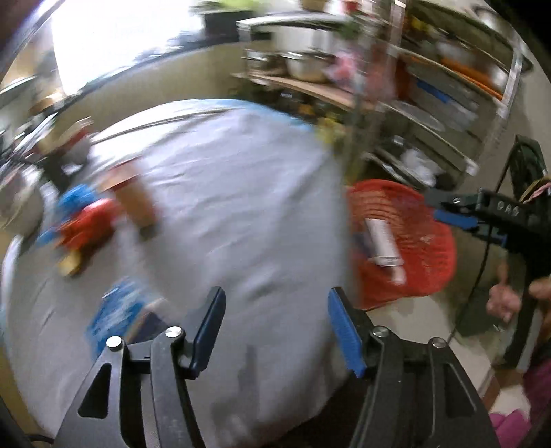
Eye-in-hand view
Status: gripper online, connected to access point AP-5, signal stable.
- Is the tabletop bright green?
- No, the tabletop is grey.
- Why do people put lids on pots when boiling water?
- A lid traps heat, so the water boils faster.
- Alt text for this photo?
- A gripper reaches over a grey table with a few items on it, beside a metal shelving rack.
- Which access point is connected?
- Access point AP-5
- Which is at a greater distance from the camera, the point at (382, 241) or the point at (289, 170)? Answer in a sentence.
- The point at (382, 241) is deeper.
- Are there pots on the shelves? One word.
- Yes
